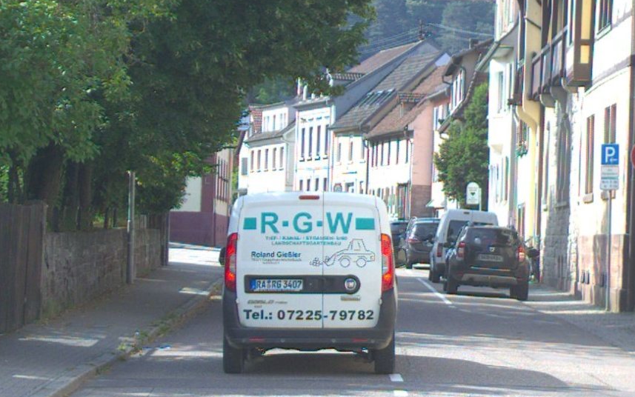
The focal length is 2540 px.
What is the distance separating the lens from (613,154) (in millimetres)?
55584

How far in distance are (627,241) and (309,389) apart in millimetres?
29256

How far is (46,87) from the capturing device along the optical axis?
25.1 m

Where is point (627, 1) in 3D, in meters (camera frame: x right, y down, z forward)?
(6.67, -4.21, 54.63)

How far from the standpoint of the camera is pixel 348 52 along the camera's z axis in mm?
39906

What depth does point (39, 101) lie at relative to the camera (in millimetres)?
25207

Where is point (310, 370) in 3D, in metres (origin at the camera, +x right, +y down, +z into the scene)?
(-0.07, 1.75, 25.93)

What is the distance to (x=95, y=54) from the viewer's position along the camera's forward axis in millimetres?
24805

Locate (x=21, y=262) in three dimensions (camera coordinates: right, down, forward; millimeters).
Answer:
(-3336, 715, 28584)

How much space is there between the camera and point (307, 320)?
24827mm

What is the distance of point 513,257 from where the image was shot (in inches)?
2206

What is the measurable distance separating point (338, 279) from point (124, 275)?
20.1 m

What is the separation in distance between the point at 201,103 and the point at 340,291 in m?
17.2

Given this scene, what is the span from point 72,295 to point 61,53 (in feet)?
34.6

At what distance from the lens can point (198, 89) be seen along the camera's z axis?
129 feet

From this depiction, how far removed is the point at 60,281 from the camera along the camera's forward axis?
1340 inches
